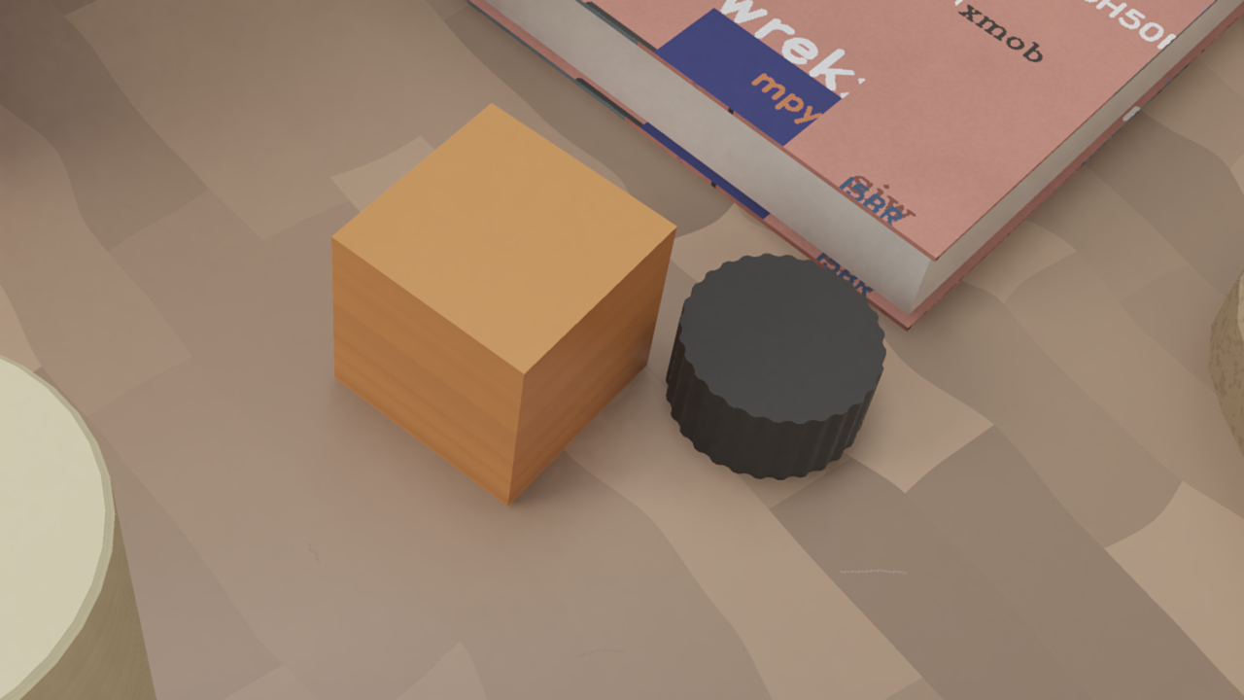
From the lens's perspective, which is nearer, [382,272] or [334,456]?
[382,272]

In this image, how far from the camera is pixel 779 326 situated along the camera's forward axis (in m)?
0.274

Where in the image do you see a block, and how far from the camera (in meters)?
[497, 299], 0.248 meters

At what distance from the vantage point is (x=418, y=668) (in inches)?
9.94

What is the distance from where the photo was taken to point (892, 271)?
293 millimetres

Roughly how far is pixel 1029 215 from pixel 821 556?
3.10 inches

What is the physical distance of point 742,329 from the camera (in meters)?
0.273

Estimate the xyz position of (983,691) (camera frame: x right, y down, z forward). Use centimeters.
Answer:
(5.0, 4.8, 26.0)

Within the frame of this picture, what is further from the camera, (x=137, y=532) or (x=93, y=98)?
(x=93, y=98)

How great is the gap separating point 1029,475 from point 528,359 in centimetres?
8.6

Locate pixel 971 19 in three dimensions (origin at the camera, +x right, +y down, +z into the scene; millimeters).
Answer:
(58, -55, 312)

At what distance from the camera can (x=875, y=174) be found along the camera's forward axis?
0.948 ft

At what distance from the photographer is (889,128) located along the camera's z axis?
29.5 cm

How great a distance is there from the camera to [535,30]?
0.321m

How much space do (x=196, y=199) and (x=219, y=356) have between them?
0.101ft

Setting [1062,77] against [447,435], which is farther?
[1062,77]

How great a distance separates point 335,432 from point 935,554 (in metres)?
0.090

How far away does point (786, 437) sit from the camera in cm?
26.8
